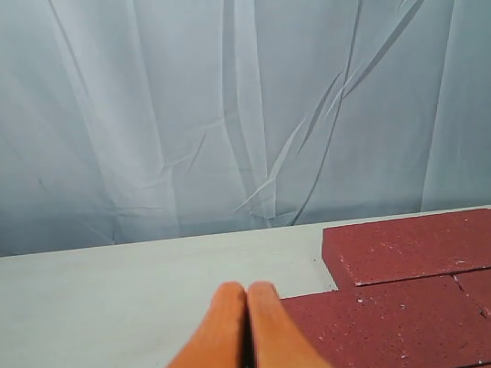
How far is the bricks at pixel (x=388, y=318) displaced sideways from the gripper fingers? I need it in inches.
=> Right 5.8 in
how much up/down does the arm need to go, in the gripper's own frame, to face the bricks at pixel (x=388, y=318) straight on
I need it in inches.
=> Down 8.0 in
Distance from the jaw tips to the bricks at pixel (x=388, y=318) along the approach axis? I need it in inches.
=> 11.3 in
